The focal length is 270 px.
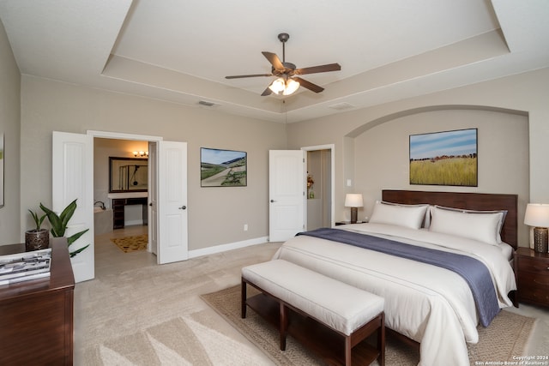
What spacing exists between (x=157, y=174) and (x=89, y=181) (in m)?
0.91

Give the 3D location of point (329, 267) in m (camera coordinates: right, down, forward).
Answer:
(0.52, 0.80, 2.53)

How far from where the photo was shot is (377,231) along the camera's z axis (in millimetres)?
3471

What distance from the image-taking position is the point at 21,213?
10.5 ft

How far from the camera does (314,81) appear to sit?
13.7ft

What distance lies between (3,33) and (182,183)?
2.65 meters

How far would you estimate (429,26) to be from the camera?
8.98 ft

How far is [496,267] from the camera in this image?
2516 mm

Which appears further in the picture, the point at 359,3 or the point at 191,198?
the point at 191,198

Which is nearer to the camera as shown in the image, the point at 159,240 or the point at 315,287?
the point at 315,287

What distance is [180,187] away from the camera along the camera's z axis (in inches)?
175

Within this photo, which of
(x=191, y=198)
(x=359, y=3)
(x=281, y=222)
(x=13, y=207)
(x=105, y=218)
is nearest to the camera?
(x=359, y=3)

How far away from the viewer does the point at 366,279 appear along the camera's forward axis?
87.8 inches

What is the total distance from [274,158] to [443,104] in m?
3.06

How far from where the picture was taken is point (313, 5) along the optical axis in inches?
94.8

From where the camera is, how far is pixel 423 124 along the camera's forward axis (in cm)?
422

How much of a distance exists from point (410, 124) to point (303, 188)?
2.35 meters

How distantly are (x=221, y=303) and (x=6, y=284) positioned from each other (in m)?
1.92

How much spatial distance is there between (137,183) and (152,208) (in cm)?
384

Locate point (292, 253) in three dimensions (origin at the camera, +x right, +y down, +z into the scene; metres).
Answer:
(0.20, 0.79, 2.99)

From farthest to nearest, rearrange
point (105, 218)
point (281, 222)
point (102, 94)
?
1. point (105, 218)
2. point (281, 222)
3. point (102, 94)

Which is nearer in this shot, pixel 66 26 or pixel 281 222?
pixel 66 26

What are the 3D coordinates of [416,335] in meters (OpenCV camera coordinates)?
(1.03, 1.11, 1.93)
